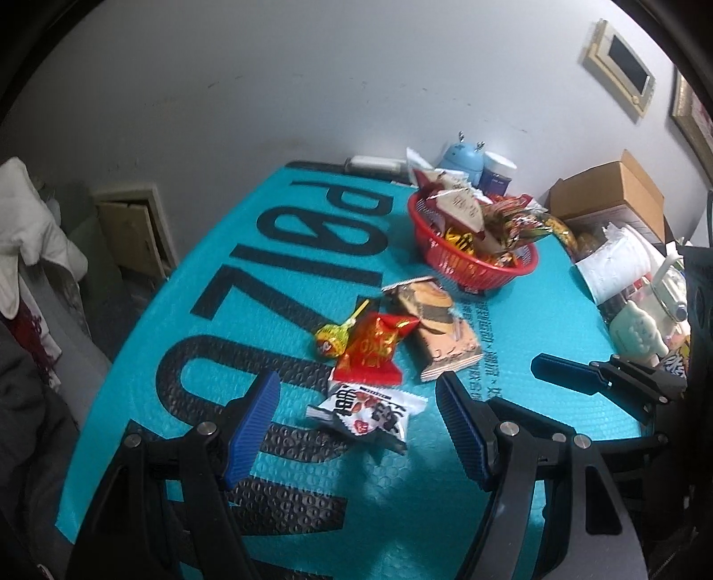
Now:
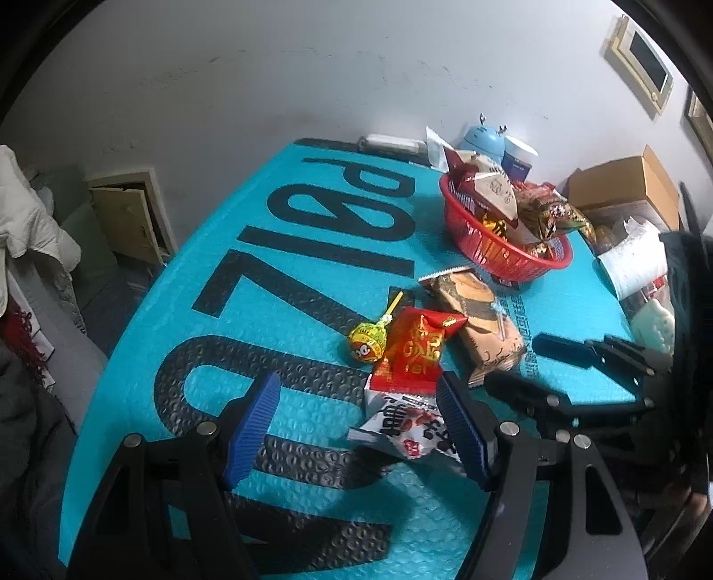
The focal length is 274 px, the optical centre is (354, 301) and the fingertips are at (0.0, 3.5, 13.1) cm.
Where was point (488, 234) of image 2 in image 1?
[447, 246]
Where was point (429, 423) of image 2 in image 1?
[375, 406]
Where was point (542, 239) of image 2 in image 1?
[506, 249]
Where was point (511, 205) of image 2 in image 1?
[476, 218]
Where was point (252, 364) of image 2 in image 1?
[236, 357]
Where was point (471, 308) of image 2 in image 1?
[428, 312]
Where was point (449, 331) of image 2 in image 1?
[403, 331]
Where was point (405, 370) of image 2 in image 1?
[362, 363]
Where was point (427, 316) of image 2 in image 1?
[383, 319]
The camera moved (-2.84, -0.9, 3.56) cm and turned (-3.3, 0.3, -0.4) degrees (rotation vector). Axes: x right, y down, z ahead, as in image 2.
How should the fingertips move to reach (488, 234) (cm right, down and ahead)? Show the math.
Same point in image 1: (447, 246)
Lens distortion: too large to triangulate
Depth ≈ 21.4 cm
Right of the camera ≈ 11.7 cm
Down from the camera ≈ -5.8 cm
Offset = (right, down, depth) - fingertips = (11.7, -5.8, 21.4) - (0.0, 3.5, 13.1) = (11.7, -9.3, 8.3) cm
Between the fingers? no
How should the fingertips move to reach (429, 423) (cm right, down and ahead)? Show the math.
Same point in image 1: (375, 406)
Lens distortion: too large to triangulate
Depth ≈ 13.5 cm
Right of the camera ≈ 4.1 cm
Down from the camera ≈ 6.7 cm
Offset = (right, down, depth) - fingertips = (4.1, 6.7, 13.5) - (0.0, 3.5, 13.1) = (4.1, 3.2, 0.4) cm
Between the fingers? no
